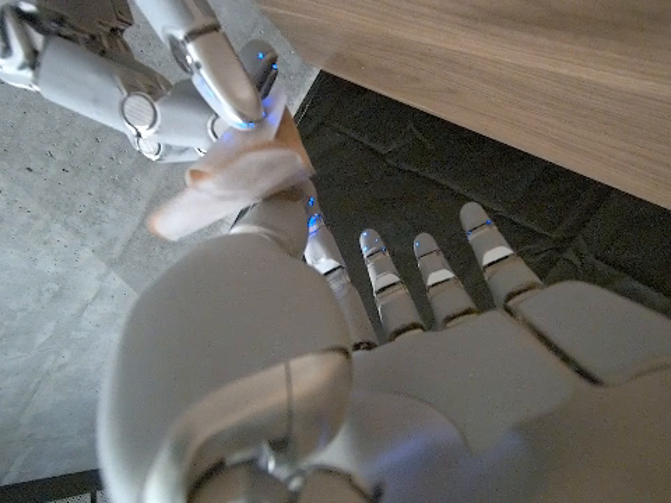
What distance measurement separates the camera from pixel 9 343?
87.6 centimetres

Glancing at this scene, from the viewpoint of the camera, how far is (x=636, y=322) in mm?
56

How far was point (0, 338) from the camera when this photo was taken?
86.2 centimetres

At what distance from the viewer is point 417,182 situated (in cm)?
62.0

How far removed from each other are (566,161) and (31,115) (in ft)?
3.215

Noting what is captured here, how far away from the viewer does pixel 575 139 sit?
352 millimetres

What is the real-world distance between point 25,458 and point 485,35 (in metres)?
1.583

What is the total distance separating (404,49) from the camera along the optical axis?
0.465 m

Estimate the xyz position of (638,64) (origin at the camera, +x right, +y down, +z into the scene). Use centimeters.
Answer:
(24.1, -13.6, 23.0)

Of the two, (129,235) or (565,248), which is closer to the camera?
(565,248)

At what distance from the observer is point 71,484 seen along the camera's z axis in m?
1.162

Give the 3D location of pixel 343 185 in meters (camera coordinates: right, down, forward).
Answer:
(0.022, -0.145, 0.748)

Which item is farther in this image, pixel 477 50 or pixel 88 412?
pixel 88 412

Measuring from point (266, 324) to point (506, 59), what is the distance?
39.8 cm

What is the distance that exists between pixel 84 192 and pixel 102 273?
22.1cm

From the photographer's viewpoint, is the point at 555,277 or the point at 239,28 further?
the point at 239,28

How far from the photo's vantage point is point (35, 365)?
940 mm

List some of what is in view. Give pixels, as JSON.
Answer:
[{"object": "bandage", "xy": [231, 185]}]
